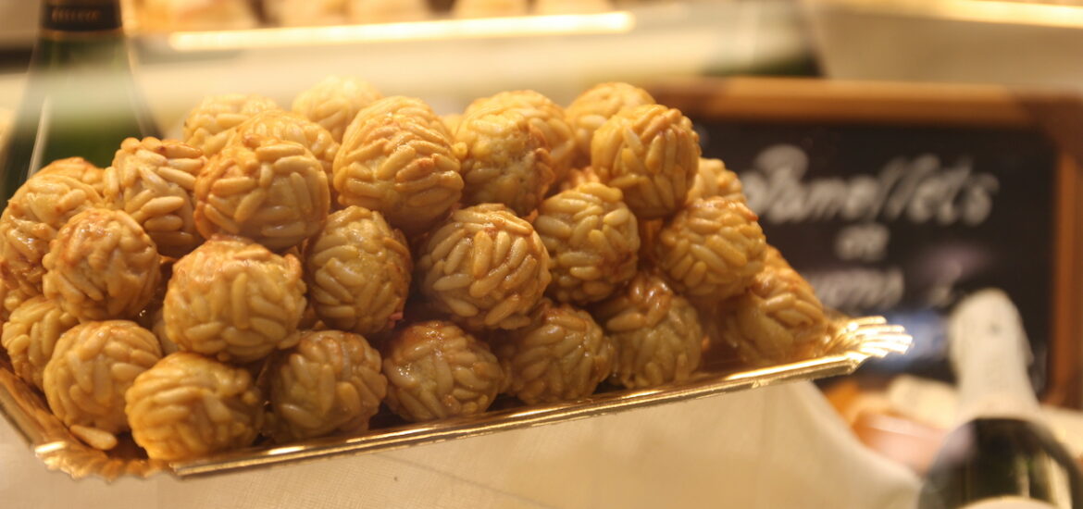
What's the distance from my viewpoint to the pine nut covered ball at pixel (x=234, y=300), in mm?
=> 368mm
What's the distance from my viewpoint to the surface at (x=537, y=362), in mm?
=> 400mm
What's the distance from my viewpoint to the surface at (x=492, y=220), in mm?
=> 393mm
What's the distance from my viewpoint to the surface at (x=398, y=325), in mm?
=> 397mm
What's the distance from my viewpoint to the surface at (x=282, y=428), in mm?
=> 379mm
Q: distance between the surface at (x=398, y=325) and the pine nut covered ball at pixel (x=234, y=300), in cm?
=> 4.7cm
